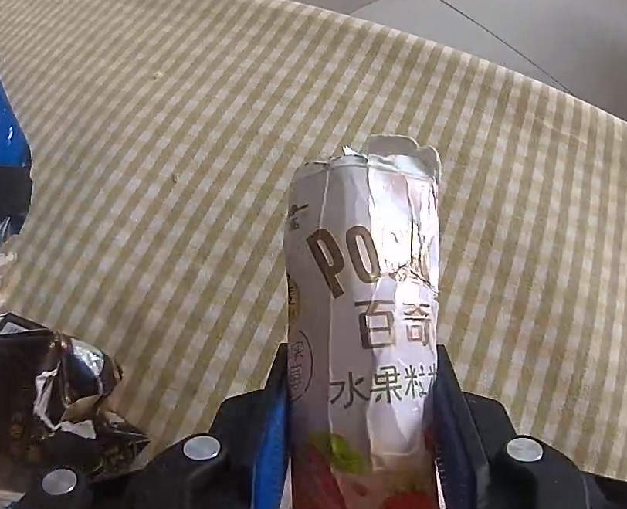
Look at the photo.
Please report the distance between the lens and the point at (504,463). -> 7.3 centimeters
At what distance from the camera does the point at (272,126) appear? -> 20.9 centimeters
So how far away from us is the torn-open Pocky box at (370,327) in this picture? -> 9.8 centimeters
